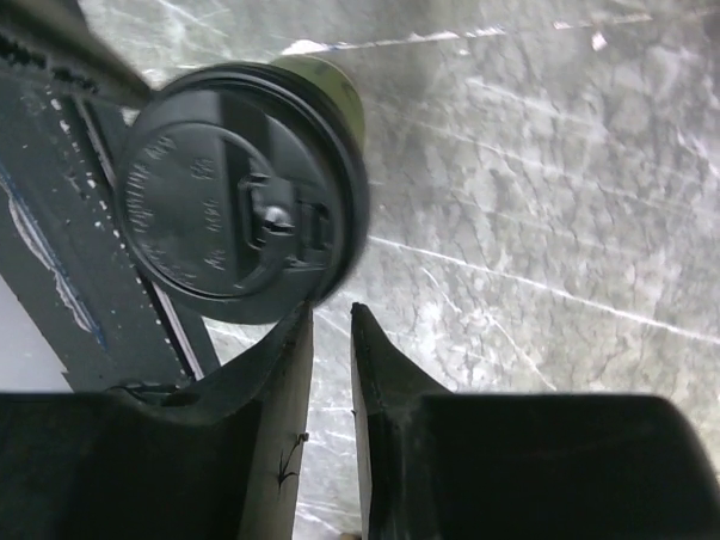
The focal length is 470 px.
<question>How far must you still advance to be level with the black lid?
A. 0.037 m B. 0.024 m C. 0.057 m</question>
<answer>B.</answer>
